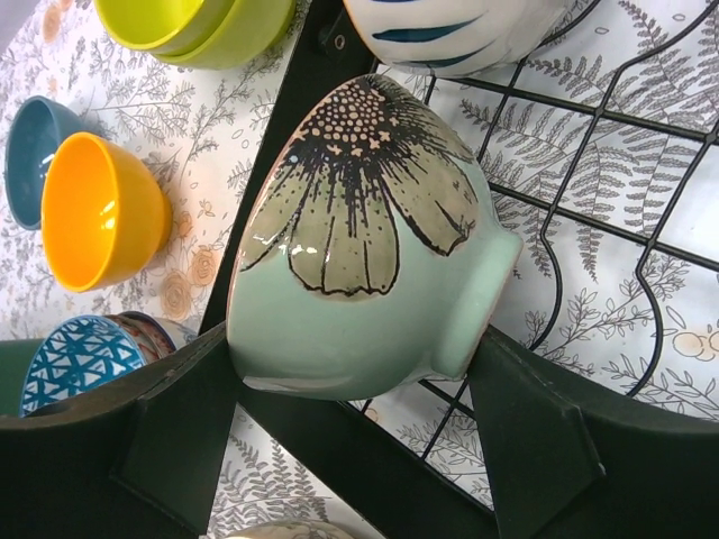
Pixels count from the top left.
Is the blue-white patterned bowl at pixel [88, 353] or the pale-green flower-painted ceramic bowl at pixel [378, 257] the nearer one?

the pale-green flower-painted ceramic bowl

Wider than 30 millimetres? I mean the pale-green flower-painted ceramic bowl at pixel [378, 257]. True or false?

true

